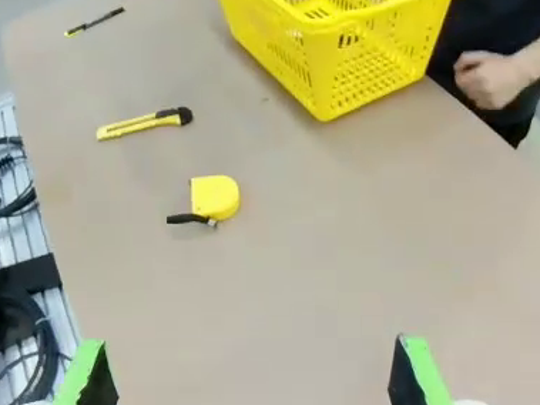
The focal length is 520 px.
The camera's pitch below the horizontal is 52 deg.
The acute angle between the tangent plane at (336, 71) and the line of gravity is 9 deg.
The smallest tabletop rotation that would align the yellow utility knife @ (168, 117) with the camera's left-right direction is 8 deg.
